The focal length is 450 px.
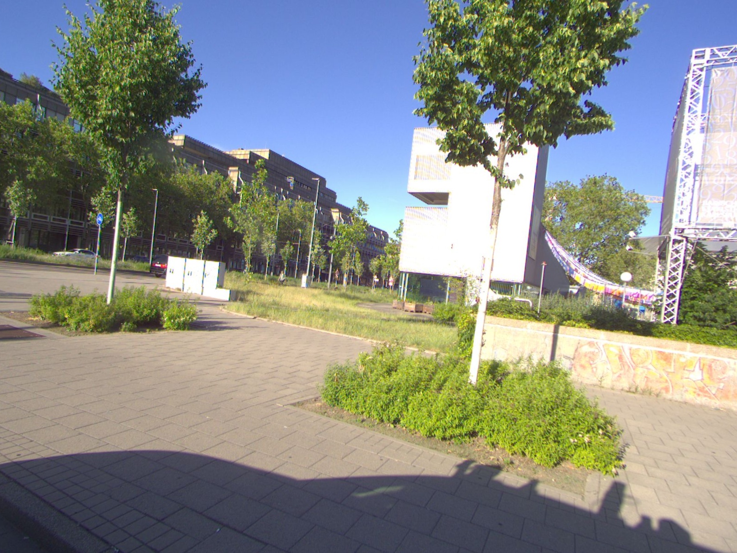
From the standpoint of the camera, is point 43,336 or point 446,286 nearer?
point 43,336

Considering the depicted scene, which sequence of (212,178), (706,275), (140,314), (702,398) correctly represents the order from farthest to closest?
(212,178), (706,275), (140,314), (702,398)

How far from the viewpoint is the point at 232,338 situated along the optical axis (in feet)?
27.1

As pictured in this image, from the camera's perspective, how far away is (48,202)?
52.1 meters

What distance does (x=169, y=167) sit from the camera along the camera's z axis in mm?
9141

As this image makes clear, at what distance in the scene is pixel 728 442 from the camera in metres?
5.35

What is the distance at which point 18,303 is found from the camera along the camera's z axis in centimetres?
982

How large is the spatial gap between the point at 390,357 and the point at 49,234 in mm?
76751

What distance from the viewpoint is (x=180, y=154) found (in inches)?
366

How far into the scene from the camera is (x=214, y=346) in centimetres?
737

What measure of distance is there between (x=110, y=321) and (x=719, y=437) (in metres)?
8.89

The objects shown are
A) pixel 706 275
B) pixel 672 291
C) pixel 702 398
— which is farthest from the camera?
pixel 706 275

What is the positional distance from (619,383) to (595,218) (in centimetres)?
6565

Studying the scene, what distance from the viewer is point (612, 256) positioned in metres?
66.0

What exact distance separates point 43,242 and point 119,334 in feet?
256

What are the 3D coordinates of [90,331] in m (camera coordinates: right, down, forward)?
(-4.59, 0.87, 7.37)

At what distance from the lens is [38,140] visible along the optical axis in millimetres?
51817

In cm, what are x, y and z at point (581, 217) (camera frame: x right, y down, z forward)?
(3057, -812, 6627)

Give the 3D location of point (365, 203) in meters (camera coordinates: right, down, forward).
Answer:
(-0.34, -5.87, 38.30)

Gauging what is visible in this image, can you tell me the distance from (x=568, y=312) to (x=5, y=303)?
15.3 m

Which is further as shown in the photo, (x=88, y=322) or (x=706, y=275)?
(x=706, y=275)

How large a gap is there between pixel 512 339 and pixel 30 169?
181ft
